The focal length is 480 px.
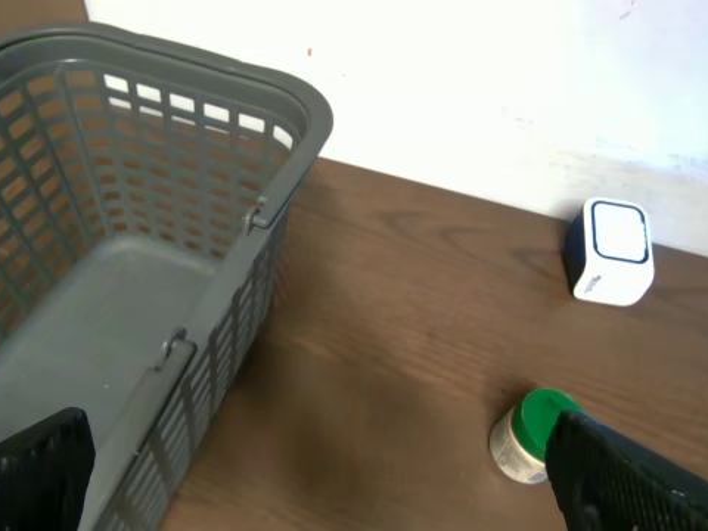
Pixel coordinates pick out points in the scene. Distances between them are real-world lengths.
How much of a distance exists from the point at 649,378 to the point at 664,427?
0.198 feet

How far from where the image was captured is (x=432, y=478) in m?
0.487

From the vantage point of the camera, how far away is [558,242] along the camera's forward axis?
0.730 meters

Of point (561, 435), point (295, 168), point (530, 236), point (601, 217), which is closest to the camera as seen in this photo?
point (561, 435)

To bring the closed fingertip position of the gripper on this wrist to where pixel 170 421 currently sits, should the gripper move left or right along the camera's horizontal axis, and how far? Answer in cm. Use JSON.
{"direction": "left", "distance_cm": 10.0}

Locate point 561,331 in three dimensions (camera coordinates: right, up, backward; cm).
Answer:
(26.1, -8.3, -62.7)

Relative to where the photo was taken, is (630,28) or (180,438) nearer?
(180,438)

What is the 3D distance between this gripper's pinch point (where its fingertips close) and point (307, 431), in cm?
42.7

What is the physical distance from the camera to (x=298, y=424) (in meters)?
0.500

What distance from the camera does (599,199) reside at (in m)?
0.666

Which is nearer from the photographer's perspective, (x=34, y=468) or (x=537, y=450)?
(x=34, y=468)

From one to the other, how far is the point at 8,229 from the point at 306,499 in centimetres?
38.7

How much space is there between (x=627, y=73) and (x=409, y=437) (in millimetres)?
502

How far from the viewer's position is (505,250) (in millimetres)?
706

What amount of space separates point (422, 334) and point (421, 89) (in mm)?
336

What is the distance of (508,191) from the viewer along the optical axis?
755 millimetres

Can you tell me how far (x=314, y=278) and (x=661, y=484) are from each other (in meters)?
0.564

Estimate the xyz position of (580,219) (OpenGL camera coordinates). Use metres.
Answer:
(0.302, 0.062, -0.666)

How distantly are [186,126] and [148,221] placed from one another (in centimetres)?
16.2

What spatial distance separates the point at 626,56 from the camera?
0.588 metres

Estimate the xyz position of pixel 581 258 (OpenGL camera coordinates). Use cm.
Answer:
(29.4, 0.9, -64.4)

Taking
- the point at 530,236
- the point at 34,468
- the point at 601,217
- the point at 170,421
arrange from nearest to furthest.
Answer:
the point at 34,468, the point at 170,421, the point at 601,217, the point at 530,236

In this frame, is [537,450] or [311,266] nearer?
[537,450]

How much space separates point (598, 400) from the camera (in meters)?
0.571

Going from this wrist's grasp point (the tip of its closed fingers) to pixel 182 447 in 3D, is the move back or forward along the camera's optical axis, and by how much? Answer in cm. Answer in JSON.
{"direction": "forward", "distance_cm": 26.3}

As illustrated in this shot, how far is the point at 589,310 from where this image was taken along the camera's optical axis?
65.5 cm

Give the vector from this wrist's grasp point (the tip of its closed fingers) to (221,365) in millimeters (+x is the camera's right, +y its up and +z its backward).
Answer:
(-97, -45, -278)
